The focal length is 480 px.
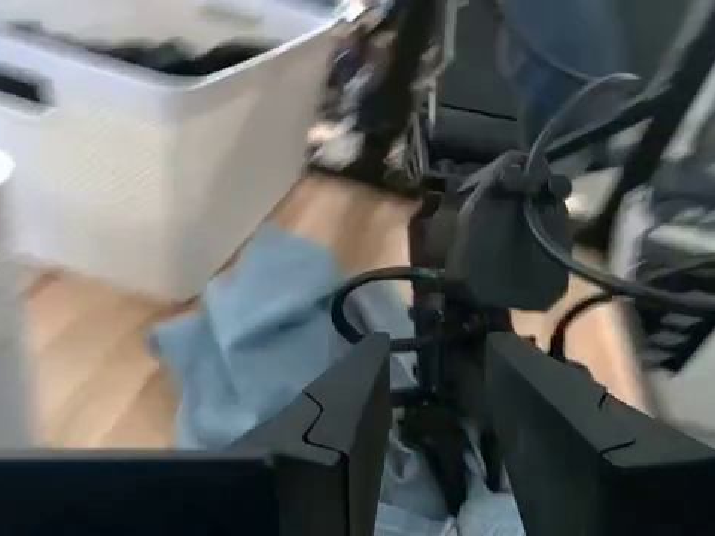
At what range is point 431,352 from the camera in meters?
0.30

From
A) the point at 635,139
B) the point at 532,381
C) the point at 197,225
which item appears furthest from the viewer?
the point at 635,139

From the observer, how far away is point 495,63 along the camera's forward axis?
1.064ft

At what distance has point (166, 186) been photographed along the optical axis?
37.6cm

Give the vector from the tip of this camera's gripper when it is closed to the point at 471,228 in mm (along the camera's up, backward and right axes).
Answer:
(39, -123, 35)

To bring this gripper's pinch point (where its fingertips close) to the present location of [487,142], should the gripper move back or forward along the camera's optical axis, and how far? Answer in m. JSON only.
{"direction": "forward", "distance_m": 0.197}

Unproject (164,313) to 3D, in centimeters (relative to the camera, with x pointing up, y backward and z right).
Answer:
(-4.2, -46.0, -17.6)

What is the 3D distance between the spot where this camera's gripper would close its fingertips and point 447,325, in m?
0.20

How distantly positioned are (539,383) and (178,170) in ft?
1.15

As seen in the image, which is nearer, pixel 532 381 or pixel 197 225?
pixel 532 381

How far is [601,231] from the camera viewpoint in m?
0.70

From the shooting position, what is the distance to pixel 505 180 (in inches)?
9.09

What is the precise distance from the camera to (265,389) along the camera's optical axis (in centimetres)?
34.8

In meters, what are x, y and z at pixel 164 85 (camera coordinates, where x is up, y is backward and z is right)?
(0.121, -0.331, -0.127)

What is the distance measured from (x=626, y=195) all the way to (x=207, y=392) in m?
0.61

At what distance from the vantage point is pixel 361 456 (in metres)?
0.07

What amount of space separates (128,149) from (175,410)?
0.650 feet

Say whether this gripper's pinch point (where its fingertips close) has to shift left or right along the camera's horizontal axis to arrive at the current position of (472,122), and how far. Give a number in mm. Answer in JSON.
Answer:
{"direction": "right", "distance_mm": 55}

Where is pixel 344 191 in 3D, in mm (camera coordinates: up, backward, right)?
(113, -719, -17)

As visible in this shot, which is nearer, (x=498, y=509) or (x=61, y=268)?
(x=498, y=509)

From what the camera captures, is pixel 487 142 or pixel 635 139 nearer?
pixel 487 142

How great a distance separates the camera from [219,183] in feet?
1.43

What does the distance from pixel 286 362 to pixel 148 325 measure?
0.16m

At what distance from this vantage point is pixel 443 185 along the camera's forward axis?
292 mm

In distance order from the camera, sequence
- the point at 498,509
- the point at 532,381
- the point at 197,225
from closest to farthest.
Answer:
the point at 532,381 < the point at 498,509 < the point at 197,225

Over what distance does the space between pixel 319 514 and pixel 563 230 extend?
22.9cm

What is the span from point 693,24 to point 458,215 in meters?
0.49
